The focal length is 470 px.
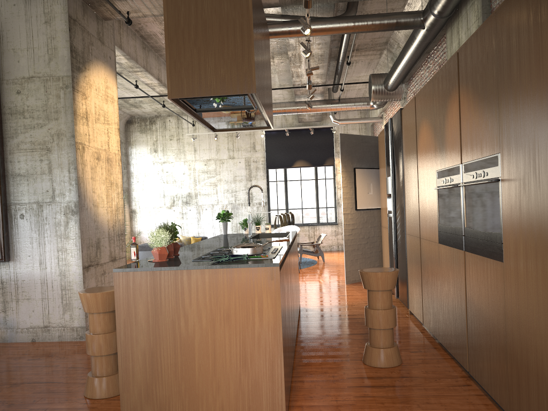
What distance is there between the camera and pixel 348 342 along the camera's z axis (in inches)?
225

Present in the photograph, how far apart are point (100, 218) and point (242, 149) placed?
1080 cm

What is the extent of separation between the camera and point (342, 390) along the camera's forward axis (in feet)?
13.9

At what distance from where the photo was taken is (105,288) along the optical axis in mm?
4527

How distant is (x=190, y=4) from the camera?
350cm

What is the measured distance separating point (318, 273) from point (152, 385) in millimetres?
8356

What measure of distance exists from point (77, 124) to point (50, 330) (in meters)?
2.78

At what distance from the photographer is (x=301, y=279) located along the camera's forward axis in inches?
427

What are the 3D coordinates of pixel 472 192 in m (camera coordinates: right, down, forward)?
(1.70, -0.24, 4.06)

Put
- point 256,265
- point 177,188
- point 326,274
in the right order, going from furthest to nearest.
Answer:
point 177,188 → point 326,274 → point 256,265

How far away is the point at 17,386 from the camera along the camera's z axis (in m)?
4.73

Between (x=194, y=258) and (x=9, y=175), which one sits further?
(x=9, y=175)

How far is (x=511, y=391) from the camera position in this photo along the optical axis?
339cm

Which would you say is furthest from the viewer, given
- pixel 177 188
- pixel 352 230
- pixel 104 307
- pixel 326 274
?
pixel 177 188

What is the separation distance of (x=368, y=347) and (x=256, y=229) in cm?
325

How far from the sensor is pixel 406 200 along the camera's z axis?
22.5 feet

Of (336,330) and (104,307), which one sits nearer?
(104,307)

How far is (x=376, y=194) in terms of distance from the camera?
1037 centimetres

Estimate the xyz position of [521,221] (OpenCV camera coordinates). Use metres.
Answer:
(1.63, 0.01, 3.12)

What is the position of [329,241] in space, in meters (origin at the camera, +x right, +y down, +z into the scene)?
(2.02, 0.75, 17.15)

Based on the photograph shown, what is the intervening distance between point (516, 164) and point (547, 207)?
0.50m

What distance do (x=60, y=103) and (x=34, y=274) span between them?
230cm

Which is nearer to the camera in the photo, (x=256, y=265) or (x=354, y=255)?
(x=256, y=265)
